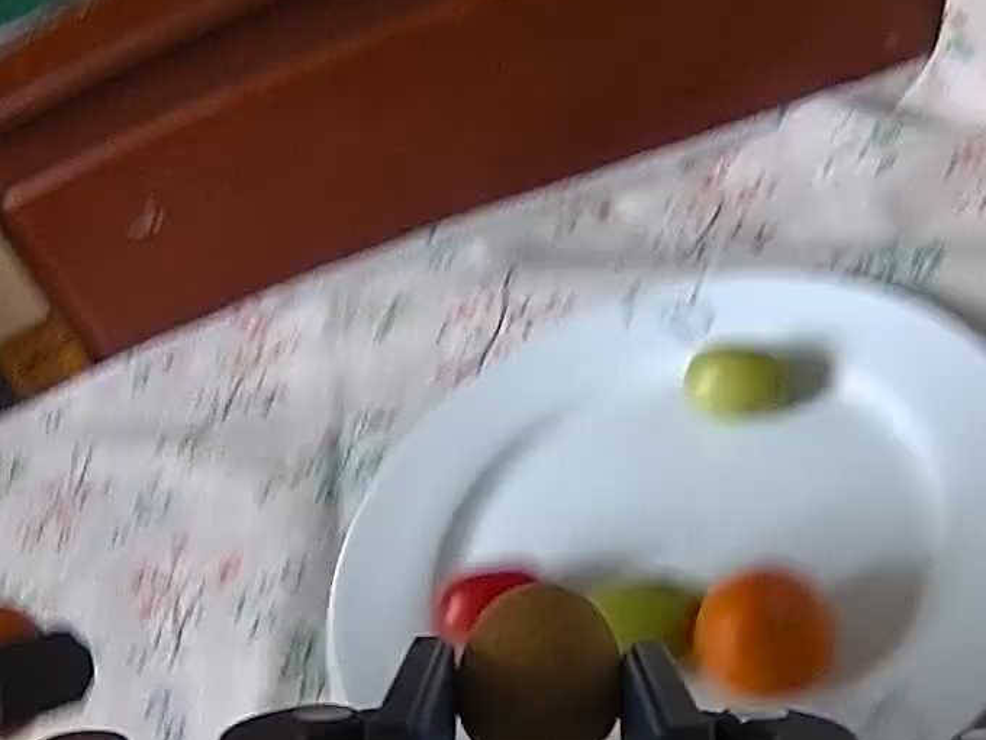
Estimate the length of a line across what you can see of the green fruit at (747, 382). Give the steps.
Actual size: about 3.1 cm
Endpoints: (683, 382), (789, 382)
Size in pixels = 789 - 683 = 106 px
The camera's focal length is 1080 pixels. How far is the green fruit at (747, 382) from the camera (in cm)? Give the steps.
Depth = focal length * actual size / size in pixels = 1080 * 3.1 / 106 = 31.6 cm
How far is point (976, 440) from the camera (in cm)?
27.2
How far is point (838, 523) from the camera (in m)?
0.280
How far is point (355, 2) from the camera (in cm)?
37.7
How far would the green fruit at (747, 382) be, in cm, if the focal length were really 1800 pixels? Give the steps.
Depth = focal length * actual size / size in pixels = 1800 * 3.1 / 106 = 52.6 cm
